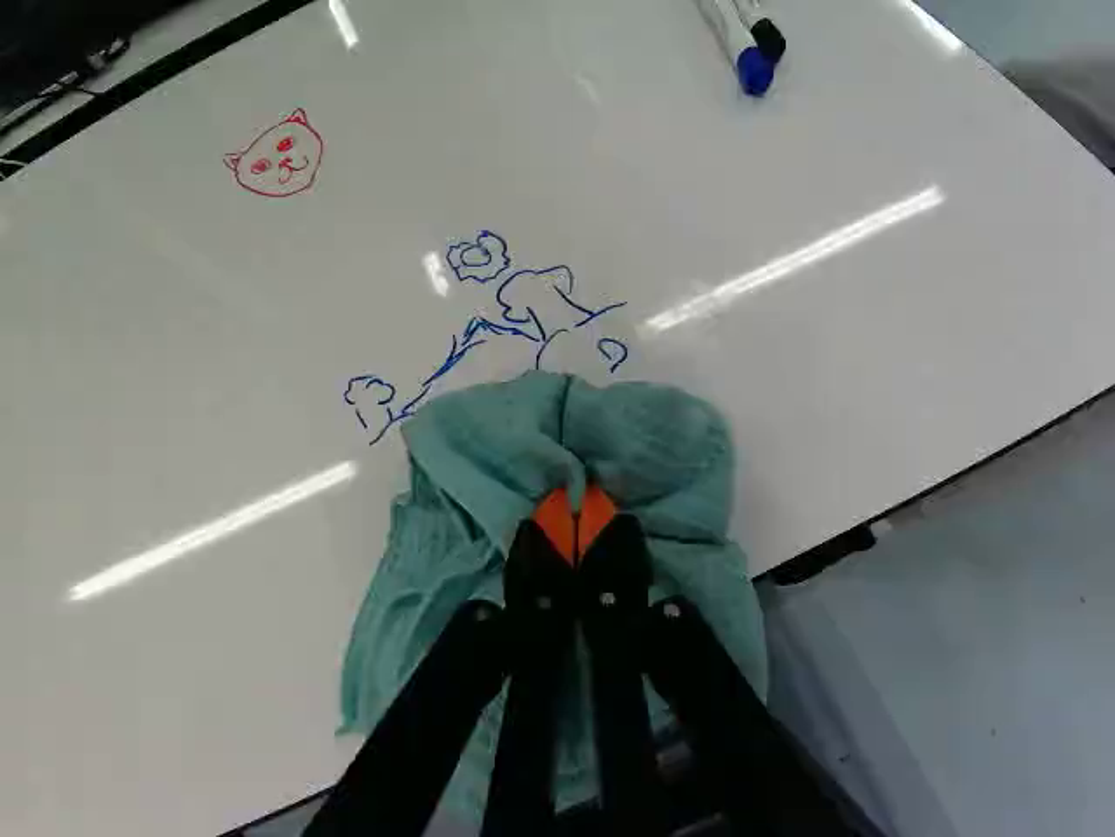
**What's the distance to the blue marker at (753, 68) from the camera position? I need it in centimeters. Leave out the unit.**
26.7

